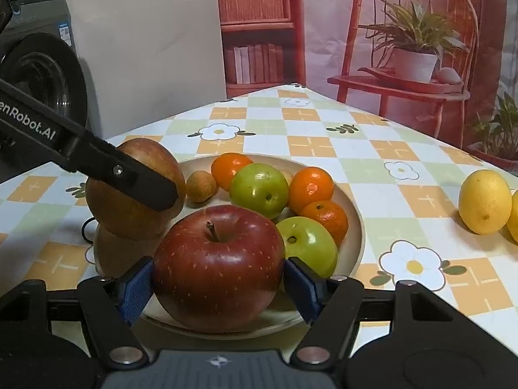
estimated width of the dark red apple at column 219, row 260: 5 centimeters.
viewer distance to the washing machine at column 34, row 52: 86 centimeters.
the dark red apple at column 219, row 260 distance from viewpoint: 11 centimeters.
